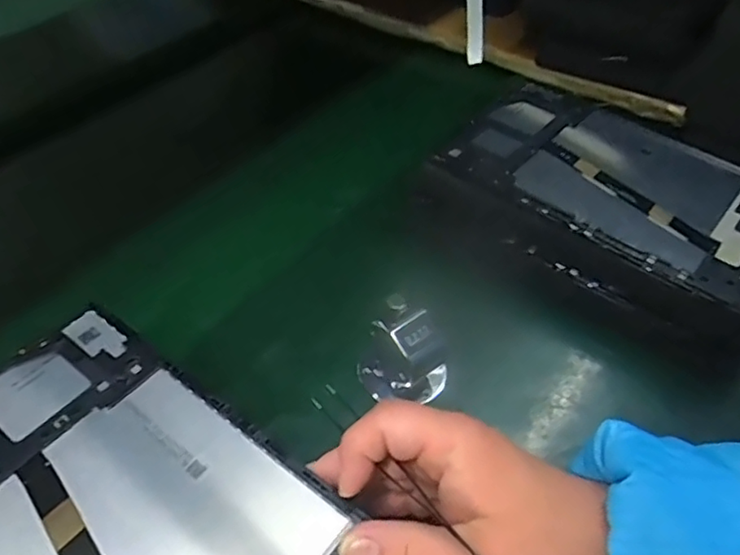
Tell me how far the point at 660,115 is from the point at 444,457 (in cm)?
43.8

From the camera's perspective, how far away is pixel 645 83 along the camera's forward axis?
536mm

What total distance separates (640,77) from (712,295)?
266 millimetres

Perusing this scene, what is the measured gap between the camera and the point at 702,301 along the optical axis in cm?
35.8

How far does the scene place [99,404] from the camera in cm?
30.3

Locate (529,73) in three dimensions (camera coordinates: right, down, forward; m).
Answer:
(0.158, -0.201, 0.590)

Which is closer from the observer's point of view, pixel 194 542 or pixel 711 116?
pixel 194 542

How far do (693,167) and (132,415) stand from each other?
42.3cm

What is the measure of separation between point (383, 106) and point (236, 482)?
569mm

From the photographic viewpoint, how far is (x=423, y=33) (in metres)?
0.63

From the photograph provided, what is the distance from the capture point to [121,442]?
11.47 inches

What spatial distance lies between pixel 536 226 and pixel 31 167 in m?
0.77

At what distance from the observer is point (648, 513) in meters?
0.23

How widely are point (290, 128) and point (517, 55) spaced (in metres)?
0.37

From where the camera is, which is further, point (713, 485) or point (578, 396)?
point (578, 396)

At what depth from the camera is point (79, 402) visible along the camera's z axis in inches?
12.01

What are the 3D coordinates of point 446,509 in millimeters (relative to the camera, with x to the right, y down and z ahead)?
(32, 97, 251)

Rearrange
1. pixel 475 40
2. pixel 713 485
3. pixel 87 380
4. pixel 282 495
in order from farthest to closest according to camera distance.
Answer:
pixel 475 40 → pixel 87 380 → pixel 282 495 → pixel 713 485

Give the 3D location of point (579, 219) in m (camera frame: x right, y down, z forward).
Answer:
(0.139, -0.039, 0.395)

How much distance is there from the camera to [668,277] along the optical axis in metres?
0.37

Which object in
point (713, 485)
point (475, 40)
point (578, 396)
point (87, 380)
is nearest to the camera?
point (713, 485)

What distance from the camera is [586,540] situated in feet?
0.78

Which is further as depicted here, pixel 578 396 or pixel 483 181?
pixel 483 181
